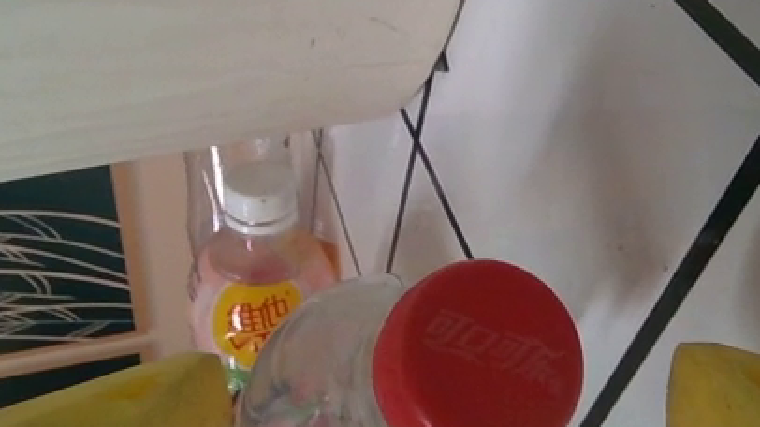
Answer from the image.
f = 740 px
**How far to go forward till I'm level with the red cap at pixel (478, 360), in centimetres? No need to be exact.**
About 1 cm.

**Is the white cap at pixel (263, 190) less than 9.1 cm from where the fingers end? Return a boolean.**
false

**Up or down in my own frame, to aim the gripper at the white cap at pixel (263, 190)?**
It's down in the gripper's frame.

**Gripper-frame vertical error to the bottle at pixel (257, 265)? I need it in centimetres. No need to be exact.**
Move the gripper 12 cm down.

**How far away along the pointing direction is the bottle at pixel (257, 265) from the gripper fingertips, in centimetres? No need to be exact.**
Something like 18 cm.

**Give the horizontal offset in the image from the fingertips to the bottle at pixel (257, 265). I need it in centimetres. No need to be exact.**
Approximately 8 cm left.

